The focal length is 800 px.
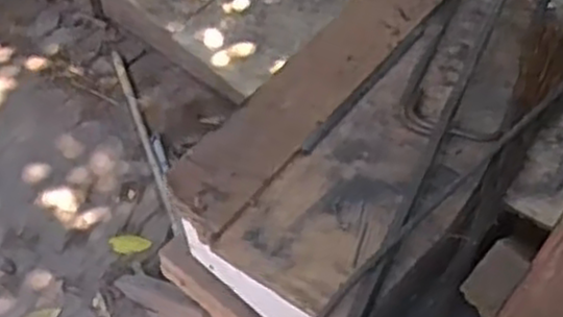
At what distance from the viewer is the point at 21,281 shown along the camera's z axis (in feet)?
5.092

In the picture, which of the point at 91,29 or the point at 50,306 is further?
the point at 91,29

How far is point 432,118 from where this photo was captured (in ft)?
2.572

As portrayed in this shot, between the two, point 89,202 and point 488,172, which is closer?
point 488,172

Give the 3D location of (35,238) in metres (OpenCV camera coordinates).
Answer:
(-0.486, 0.158, 1.607)

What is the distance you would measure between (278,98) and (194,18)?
89.6 cm

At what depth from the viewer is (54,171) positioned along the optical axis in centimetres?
170.8

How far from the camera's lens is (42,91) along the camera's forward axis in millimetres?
1821

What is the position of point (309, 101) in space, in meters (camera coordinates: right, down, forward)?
(0.028, -0.057, 0.810)

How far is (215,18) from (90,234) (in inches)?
19.82

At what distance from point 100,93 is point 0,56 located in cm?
27.3

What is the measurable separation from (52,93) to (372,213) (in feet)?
4.119

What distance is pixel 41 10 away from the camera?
193.7cm

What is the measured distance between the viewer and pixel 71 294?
1.535 m

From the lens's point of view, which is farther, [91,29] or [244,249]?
[91,29]

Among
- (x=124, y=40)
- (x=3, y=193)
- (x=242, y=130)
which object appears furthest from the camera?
(x=124, y=40)

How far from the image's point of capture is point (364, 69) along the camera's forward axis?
0.835 m

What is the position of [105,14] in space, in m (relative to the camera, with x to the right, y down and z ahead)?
(-0.411, -0.338, 1.904)

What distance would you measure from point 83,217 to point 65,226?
0.040 meters

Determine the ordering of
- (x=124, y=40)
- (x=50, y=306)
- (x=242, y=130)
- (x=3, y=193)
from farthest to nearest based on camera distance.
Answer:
(x=124, y=40) > (x=3, y=193) > (x=50, y=306) > (x=242, y=130)

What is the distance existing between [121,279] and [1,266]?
23.9 centimetres

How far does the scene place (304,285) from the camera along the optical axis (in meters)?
0.689

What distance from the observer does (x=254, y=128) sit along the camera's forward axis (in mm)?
789
